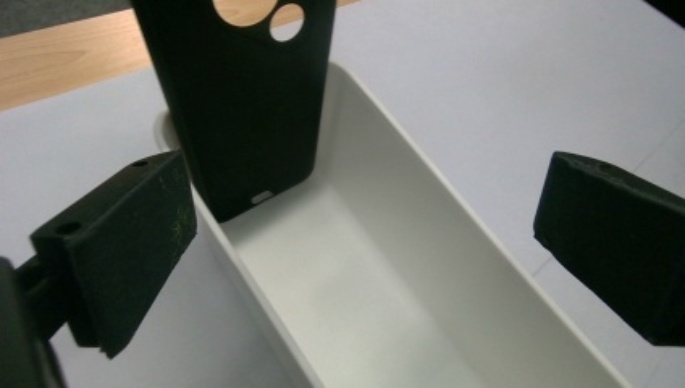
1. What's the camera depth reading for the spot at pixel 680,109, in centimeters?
38.4 centimeters
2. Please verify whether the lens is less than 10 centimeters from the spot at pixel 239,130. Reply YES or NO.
NO
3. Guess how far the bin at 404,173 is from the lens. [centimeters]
17.5 centimeters
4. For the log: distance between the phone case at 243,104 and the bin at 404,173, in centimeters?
8.4 centimeters
